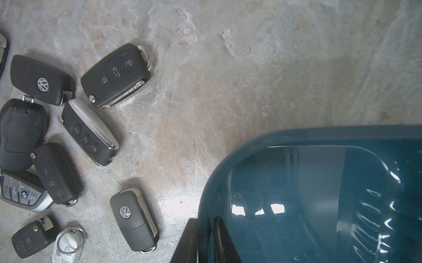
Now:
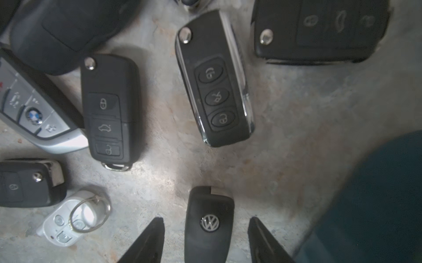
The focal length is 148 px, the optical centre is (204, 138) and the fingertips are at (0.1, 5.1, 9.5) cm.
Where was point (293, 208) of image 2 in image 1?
[181, 178]
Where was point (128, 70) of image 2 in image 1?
[49, 148]
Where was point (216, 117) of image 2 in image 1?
[91, 149]
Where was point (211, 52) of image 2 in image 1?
[72, 120]
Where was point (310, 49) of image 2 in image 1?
[112, 91]
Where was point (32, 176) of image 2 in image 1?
[33, 229]
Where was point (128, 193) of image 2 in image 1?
[90, 217]
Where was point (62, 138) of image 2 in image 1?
[40, 200]
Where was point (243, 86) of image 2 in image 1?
[93, 127]
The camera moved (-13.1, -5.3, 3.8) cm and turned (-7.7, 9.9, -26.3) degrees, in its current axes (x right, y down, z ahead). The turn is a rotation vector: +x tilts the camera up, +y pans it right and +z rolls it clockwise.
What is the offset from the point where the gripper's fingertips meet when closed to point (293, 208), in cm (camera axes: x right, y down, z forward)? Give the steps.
In image 1: (181, 178)
Lens distortion: small
With the camera's turn undone = (181, 178) rotated by (7.7, -9.9, 26.3) degrees = (144, 139)
Parallax in x = 144 - 293 = -149 px
Pixels from centre = 144 - 204 = -60 px
Depth = (focal length * move right - pixels from centre * move ahead) / parallax = (148 * (-13.1) - (-60) * 3.8) / (-149) = (-1938.8 - (-228)) / (-149) = -1710.8 / (-149) = 11.5 cm
Right of the camera ≈ 6.9 cm
Down from the camera ≈ 5.1 cm
Offset = (right, down, depth) - fingertips = (6.9, 5.1, 11.5) - (0.1, 5.1, 9.5) = (6.8, 0.0, 2.0) cm
Between the fingers? no
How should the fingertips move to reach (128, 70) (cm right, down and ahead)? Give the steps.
In image 1: (49, 148)
Lens distortion: small
With the camera's turn undone = (49, 148) rotated by (7.7, -9.9, 26.3) degrees = (-3, 32)
Parallax in x = -3 - 128 = -131 px
Pixels from centre = -3 - 204 = -207 px
Depth = (focal length * move right - pixels from centre * move ahead) / parallax = (148 * (-13.1) - (-207) * 3.8) / (-131) = (-1938.8 - (-786.6)) / (-131) = -1152.2 / (-131) = 8.8 cm
Right of the camera ≈ -4.5 cm
Down from the camera ≈ -3.8 cm
Offset = (right, down, depth) - fingertips = (-4.5, -3.8, 8.8) - (0.1, 5.1, 9.5) = (-4.6, -8.9, -0.7) cm
Between the fingers? no
